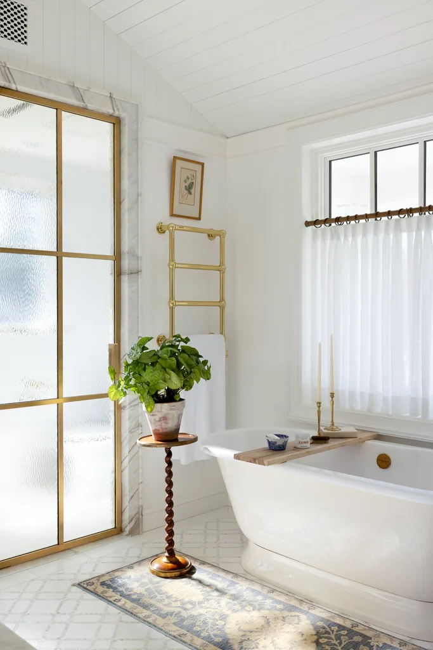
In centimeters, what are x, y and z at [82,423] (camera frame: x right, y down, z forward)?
(-74, 54, 335)

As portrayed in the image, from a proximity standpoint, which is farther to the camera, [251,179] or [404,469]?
[251,179]

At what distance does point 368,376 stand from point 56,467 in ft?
5.77

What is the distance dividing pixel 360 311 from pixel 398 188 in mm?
704

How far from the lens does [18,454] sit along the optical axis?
3.07 meters

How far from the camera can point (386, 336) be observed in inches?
129

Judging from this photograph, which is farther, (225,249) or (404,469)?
(225,249)

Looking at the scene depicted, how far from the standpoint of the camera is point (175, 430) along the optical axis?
294 cm

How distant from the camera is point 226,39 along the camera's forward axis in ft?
10.5

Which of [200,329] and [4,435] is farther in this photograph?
[200,329]

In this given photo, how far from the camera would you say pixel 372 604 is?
248 centimetres

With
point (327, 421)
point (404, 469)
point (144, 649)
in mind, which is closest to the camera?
point (144, 649)

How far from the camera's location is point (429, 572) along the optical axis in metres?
2.28

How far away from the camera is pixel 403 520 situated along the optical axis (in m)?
2.28

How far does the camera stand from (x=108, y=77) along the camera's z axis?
11.0ft

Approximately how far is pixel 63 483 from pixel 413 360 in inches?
76.9

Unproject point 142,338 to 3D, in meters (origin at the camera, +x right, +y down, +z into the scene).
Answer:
(-0.35, 0.06, 2.88)

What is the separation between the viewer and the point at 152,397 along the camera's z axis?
2861 millimetres

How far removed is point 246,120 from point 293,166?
467mm

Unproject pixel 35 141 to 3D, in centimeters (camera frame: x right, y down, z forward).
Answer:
(-93, -93, 311)

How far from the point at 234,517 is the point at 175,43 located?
2837mm

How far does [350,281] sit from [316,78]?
1.12 meters

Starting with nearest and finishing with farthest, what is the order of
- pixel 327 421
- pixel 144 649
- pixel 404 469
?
pixel 144 649, pixel 404 469, pixel 327 421
